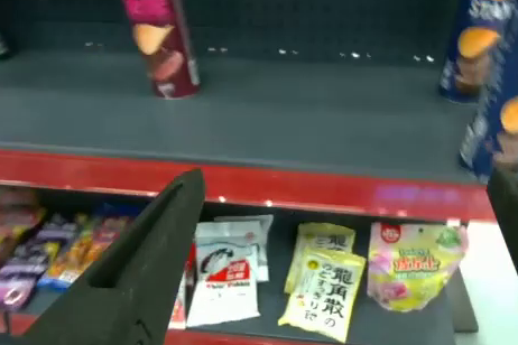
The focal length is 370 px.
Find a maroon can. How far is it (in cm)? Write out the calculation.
Position in the image: (154, 9)
Edges: (139, 48), (187, 35)
Size in the image = √((187 − 139)² + (48 − 35)²) = 50 px
Physical size ≈ 6.1 cm
Distance from the camera = focal length × physical size / size in the image = 370 × 6.1 / 50 = 45.1 cm
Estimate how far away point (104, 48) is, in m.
0.65
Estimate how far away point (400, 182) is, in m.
0.38
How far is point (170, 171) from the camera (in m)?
0.40
